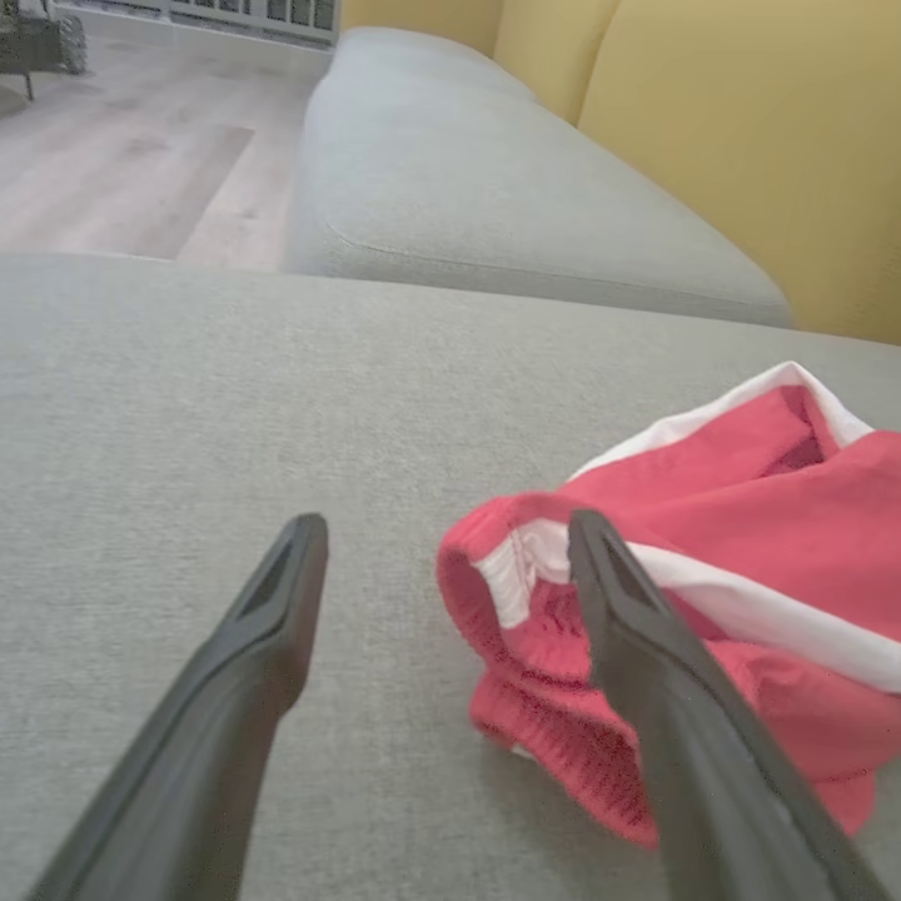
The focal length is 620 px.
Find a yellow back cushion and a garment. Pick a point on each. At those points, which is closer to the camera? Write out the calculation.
Yellow back cushion: at (546, 48), depth ≈ 167.2 cm
Garment: at (896, 596), depth ≈ 18.7 cm
Depths: 18.7 < 167.2
Closer to the camera: garment
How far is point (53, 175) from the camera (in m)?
1.399
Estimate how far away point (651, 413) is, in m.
0.304
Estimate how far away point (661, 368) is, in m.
0.349
